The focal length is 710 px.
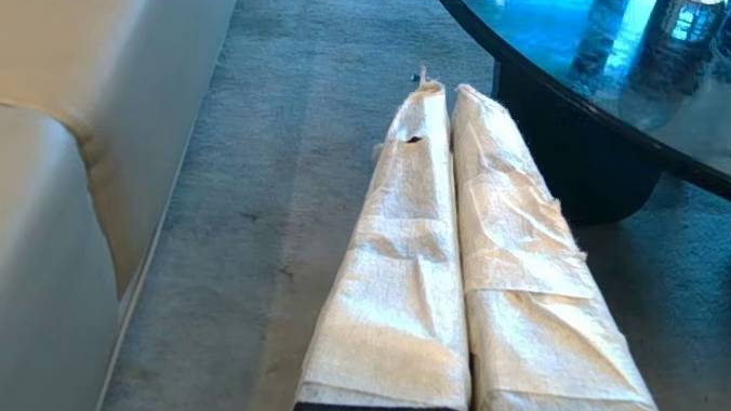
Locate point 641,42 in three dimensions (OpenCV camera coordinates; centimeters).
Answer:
(24.6, -14.5, 61.0)

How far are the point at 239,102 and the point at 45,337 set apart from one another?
2.426ft

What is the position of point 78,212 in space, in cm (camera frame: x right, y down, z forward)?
(-21.5, 0.5, 53.1)

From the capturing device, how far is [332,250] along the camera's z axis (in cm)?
98.6

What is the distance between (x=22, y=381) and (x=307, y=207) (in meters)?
0.602

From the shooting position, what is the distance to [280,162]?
109.4 centimetres

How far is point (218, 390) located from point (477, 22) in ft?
1.685

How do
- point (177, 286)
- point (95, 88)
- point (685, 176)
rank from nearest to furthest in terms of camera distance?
point (685, 176) → point (95, 88) → point (177, 286)

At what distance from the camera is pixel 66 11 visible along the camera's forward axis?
23.04 inches

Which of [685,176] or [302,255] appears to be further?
[302,255]

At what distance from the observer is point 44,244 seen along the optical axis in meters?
0.469

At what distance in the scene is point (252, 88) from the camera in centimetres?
121.3

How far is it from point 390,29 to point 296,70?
232mm

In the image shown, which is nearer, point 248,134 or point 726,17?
point 726,17

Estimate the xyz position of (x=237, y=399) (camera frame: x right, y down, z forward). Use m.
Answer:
(-0.147, 0.222, 0.830)

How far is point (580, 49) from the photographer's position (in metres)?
0.597

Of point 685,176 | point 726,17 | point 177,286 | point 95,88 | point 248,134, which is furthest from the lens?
point 248,134

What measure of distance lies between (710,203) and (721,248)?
91 mm

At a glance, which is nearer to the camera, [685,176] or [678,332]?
[685,176]

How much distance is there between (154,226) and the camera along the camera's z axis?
2.364 feet

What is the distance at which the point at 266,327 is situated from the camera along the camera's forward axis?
896 mm

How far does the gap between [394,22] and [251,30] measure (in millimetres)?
284

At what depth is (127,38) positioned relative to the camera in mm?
593
